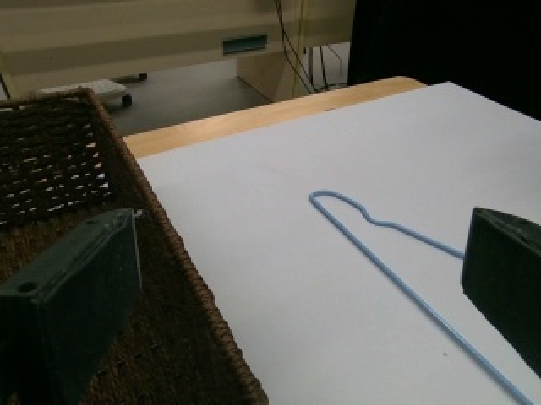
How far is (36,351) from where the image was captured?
0.06m

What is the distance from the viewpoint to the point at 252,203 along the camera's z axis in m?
0.39

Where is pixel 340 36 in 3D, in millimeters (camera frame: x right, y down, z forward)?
(320, -762, 1679)

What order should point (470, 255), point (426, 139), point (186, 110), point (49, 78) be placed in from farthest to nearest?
1. point (186, 110)
2. point (49, 78)
3. point (426, 139)
4. point (470, 255)

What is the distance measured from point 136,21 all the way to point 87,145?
1144mm

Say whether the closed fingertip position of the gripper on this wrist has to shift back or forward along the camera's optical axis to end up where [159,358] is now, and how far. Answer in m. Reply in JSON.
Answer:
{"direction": "forward", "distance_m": 0.134}

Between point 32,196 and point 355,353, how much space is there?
304 millimetres

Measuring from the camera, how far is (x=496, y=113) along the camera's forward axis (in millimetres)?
592

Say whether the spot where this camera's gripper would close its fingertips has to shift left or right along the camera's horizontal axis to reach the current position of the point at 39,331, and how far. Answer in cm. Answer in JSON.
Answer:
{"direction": "left", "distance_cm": 4.5}

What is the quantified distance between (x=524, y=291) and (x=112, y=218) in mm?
92

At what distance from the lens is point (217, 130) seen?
1.746ft

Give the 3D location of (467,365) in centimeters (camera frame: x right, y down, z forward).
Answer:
(14.1, 11.7, 26.4)

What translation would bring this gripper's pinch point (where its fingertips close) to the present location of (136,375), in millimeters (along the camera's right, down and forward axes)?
(-96, 107, 125)

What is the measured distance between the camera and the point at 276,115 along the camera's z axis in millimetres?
581

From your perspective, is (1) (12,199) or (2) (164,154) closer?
(1) (12,199)

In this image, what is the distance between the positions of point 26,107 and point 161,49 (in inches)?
47.75

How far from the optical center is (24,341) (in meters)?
0.06

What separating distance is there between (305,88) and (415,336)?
1.62 m

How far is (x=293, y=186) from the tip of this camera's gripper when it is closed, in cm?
30.2

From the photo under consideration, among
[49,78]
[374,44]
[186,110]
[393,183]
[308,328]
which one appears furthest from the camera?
[186,110]

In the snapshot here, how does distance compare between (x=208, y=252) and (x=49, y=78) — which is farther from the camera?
(x=49, y=78)

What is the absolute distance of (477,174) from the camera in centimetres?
45.3

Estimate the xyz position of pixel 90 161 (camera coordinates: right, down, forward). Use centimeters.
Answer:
(-16.6, -3.8, 33.3)

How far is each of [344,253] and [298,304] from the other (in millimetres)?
73

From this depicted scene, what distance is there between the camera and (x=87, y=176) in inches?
13.38

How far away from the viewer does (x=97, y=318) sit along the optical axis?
0.07 meters

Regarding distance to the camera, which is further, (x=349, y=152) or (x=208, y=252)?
(x=349, y=152)
